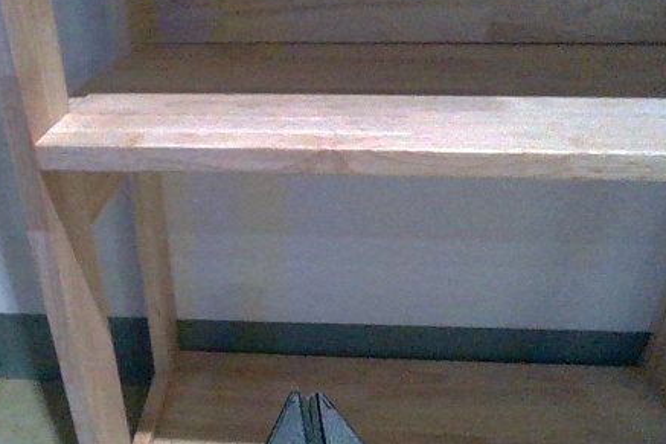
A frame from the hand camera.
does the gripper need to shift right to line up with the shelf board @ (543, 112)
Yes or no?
yes
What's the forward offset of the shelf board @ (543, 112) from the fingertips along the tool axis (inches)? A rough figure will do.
about 13in
